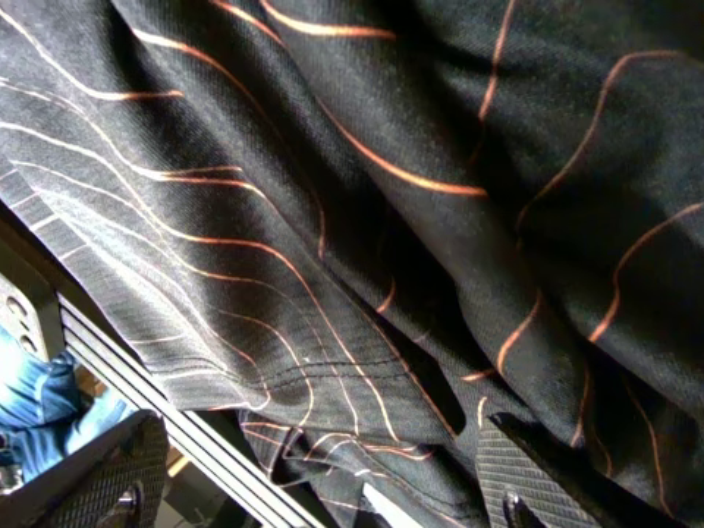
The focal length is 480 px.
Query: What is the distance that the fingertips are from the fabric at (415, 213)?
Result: About 2.2 inches.
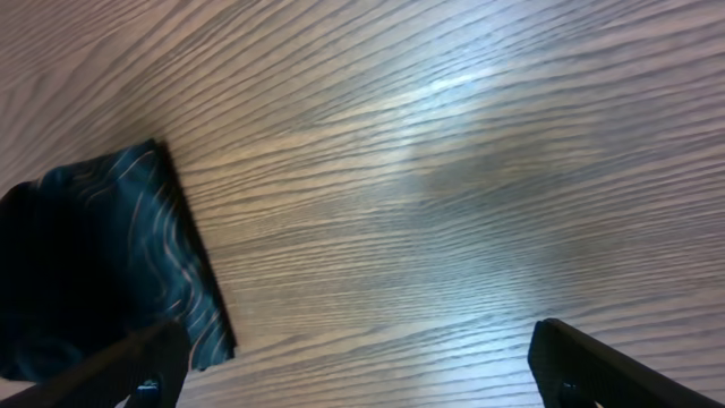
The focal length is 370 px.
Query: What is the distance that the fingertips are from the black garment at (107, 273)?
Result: About 12.5 inches.
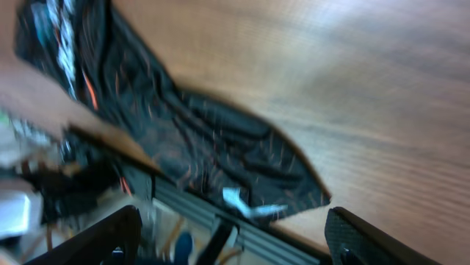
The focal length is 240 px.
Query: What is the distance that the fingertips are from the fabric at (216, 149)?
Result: About 10.2 inches.
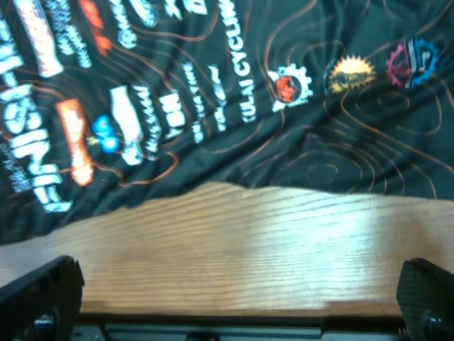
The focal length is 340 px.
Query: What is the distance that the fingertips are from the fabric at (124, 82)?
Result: About 12.2 inches.
